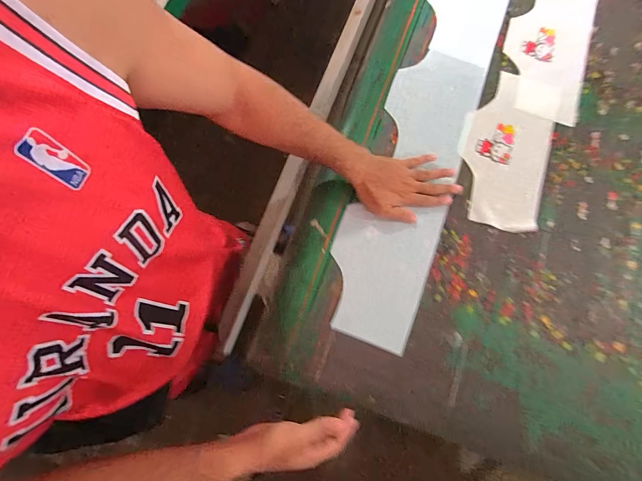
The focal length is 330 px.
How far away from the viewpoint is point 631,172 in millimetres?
628

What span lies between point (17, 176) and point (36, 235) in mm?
37

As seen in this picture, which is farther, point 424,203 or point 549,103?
point 549,103

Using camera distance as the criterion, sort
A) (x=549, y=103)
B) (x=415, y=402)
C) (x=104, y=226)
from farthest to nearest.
(x=549, y=103) → (x=415, y=402) → (x=104, y=226)

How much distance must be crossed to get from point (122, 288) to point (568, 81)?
848 millimetres

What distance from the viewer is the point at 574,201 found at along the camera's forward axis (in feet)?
2.020

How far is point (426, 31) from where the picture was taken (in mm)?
675

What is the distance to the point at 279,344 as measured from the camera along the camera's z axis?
548 millimetres

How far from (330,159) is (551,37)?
57.0 cm

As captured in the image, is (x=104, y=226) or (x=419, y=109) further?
(x=419, y=109)

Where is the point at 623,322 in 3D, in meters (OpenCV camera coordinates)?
(0.516, 0.140, 0.567)

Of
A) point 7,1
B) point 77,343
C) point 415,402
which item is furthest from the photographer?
point 415,402

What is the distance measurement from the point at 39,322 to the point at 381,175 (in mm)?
472

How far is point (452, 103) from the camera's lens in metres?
0.640

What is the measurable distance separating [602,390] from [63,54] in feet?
2.538

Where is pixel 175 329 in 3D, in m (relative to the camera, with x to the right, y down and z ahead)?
(-0.178, 0.109, 0.408)

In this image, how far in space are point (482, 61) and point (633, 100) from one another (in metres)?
0.307

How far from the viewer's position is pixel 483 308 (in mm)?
567

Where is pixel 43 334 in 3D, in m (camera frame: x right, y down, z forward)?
(-0.200, 0.068, 0.240)

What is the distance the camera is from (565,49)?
2.226ft

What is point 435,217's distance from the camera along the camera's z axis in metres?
0.591

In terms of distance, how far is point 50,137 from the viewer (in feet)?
0.645

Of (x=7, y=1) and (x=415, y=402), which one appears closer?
(x=7, y=1)
